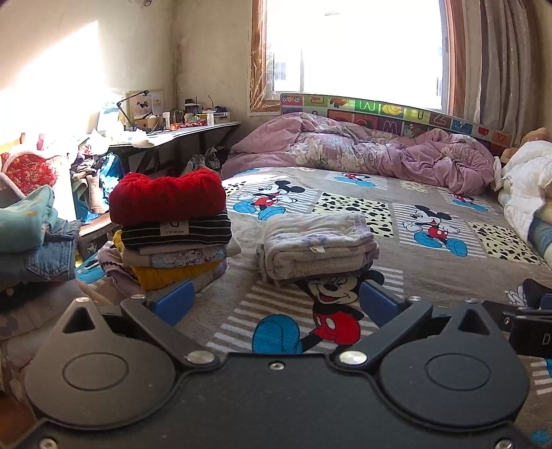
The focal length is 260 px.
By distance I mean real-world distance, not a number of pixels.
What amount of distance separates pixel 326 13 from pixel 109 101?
1.570 m

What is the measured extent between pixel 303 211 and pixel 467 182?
954 millimetres

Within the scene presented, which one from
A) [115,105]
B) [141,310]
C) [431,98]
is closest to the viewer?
[141,310]

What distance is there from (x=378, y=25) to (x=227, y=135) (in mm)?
1418

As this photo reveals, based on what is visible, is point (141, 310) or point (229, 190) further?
point (229, 190)

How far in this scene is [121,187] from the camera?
0.345 metres

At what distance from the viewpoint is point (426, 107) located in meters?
1.454

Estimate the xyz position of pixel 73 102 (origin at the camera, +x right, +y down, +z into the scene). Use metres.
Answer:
(-1.216, -0.717, 1.039)

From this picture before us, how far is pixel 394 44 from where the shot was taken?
4.322 feet

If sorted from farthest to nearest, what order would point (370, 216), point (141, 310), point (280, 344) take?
point (370, 216) > point (280, 344) > point (141, 310)

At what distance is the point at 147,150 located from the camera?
3.647 feet

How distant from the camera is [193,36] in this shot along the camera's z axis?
163.9cm

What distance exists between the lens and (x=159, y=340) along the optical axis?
0.064 meters

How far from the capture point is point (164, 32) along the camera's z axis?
5.091 feet

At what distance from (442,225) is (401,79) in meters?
1.225

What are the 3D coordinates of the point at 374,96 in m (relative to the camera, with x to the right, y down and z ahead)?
(0.663, -0.856, 1.513)

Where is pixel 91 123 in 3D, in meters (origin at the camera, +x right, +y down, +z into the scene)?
(-1.163, -0.620, 1.207)

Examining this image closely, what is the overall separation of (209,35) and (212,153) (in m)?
1.025

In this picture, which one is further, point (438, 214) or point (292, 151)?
point (292, 151)

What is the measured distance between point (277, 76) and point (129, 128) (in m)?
1.105

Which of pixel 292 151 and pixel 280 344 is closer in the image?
pixel 280 344

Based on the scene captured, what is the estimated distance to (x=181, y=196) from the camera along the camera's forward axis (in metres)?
0.372

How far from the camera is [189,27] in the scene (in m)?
1.606
